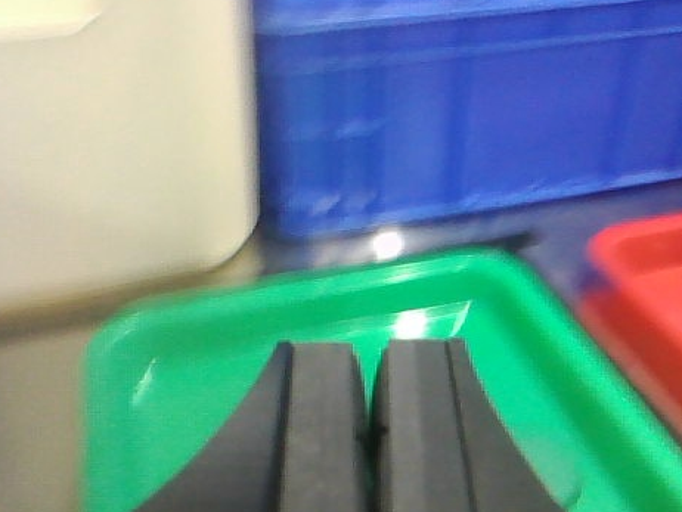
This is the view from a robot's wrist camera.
> Point (598, 475) — depth?
14.2 inches
> How far from the camera would you say point (653, 89) is?
21.4 inches
> depth from camera for point (31, 297)
18.6 inches
> How far back from the lens is point (30, 289)?
18.4 inches
> How much distance separates the camera from point (95, 462)?
13.3 inches
> Estimate depth: point (495, 106).
20.3 inches
> How much is the distance from point (211, 81) to point (95, 462)?
8.4 inches
